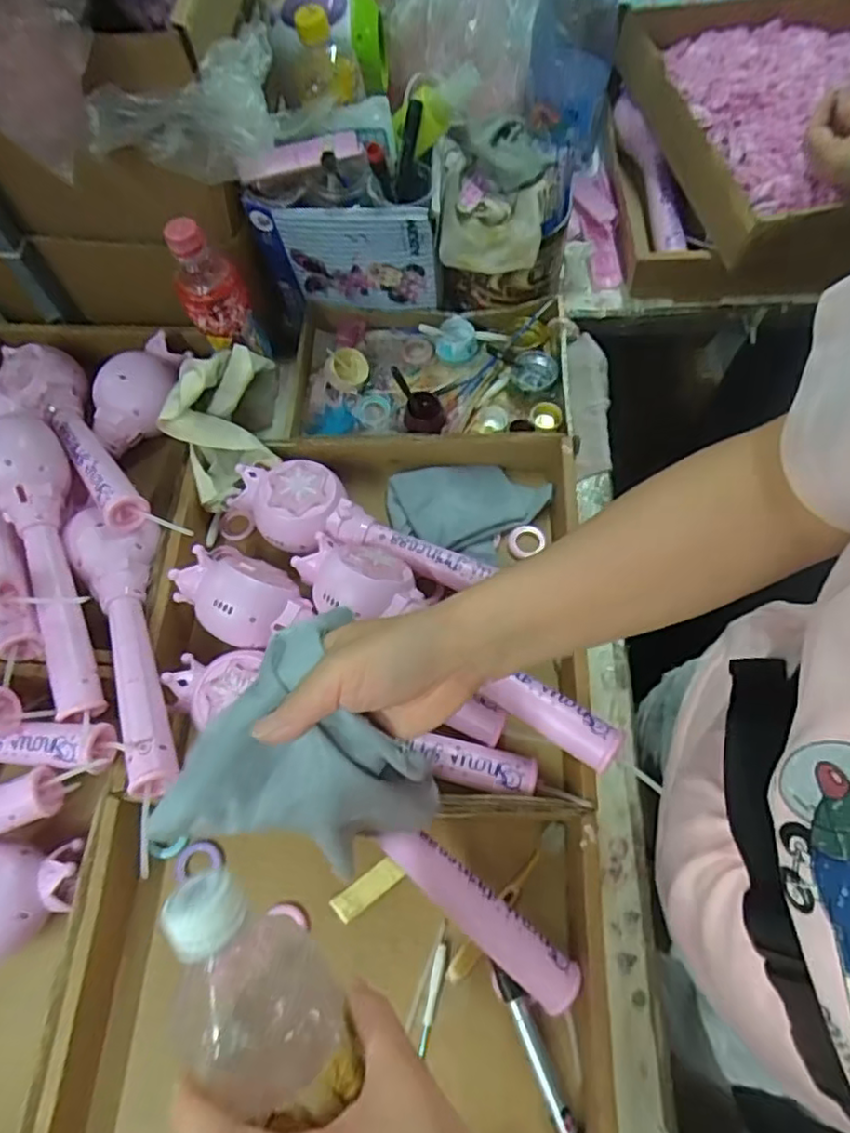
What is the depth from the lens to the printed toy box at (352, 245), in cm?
65.6
